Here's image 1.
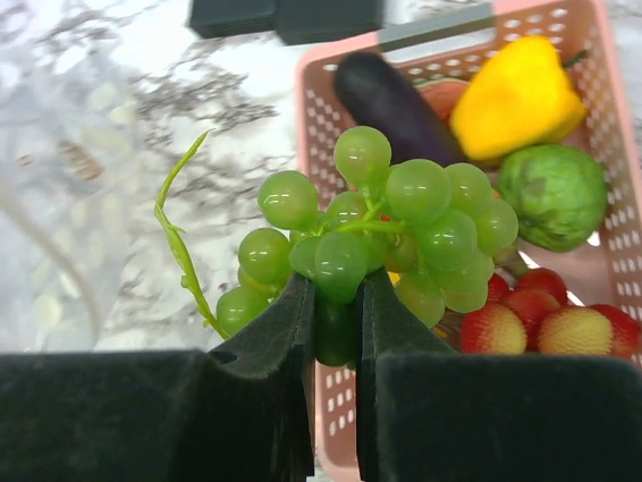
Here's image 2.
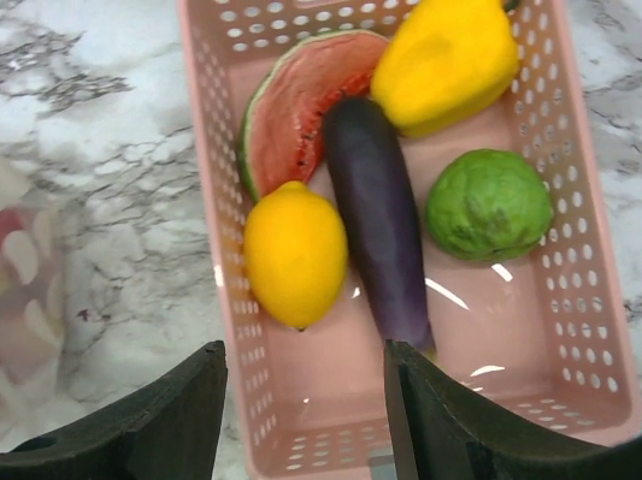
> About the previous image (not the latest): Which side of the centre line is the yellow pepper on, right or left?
Right
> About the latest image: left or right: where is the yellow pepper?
Right
